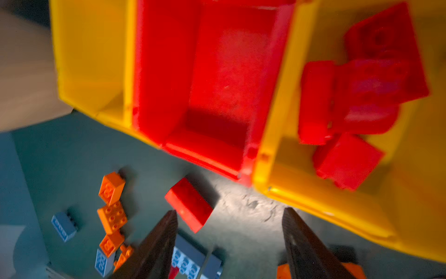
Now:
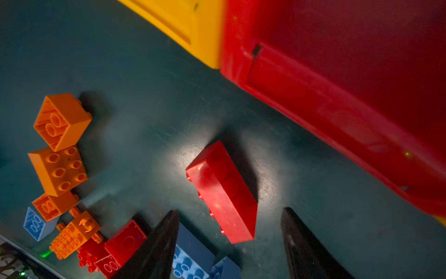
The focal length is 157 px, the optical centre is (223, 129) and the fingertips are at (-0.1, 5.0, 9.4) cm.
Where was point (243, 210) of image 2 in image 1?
[196, 212]
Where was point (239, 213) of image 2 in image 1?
[192, 213]
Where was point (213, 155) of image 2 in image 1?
[179, 186]
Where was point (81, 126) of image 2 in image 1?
[120, 187]
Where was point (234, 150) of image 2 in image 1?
[197, 181]
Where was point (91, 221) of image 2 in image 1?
[132, 250]
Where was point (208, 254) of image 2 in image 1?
[199, 254]
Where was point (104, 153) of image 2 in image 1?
[134, 201]
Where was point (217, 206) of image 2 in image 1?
[182, 212]
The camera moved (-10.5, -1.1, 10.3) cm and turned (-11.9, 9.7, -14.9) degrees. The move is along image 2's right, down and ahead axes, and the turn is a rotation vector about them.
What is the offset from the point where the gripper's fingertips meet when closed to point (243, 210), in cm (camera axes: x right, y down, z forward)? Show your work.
Match in image 1: (196, 212)
Lens distortion: small
Without the rotation = (196, 212) rotated by (11.9, -9.7, 14.9) degrees = (155, 165)
Disparity in x = 155 - 243 = -88 px
Pixels from centre = 155 - 223 = -68 px
Depth = (focal length * move right - pixels from centre * move ahead) / disparity = (157 * (-10.5) - (-68) * 10.3) / (-88) = (-1648.5 - (-700.4)) / (-88) = -948.1 / (-88) = 10.8 cm
Right of the camera ≈ 1.4 cm
Down from the camera ≈ 5.2 cm
Offset = (right, down, depth) - fingertips = (1.4, 5.2, 10.8) - (-0.1, 5.0, 9.4) = (1.5, 0.2, 1.4) cm
Between the fingers? maybe
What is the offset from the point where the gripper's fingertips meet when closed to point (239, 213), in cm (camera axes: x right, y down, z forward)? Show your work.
Match in image 1: (192, 213)
Lens distortion: small
Without the rotation = (192, 213) rotated by (11.9, -9.7, 14.9) degrees = (151, 165)
Disparity in x = 151 - 239 = -88 px
Pixels from centre = 151 - 223 = -72 px
Depth = (focal length * move right - pixels from centre * move ahead) / disparity = (157 * (-10.5) - (-72) * 10.3) / (-88) = (-1648.5 - (-741.6)) / (-88) = -906.9 / (-88) = 10.3 cm
Right of the camera ≈ 1.0 cm
Down from the camera ≈ 5.2 cm
Offset = (right, down, depth) - fingertips = (1.0, 5.2, 10.3) - (-0.1, 5.0, 9.4) = (1.1, 0.2, 0.9) cm
Between the fingers? maybe
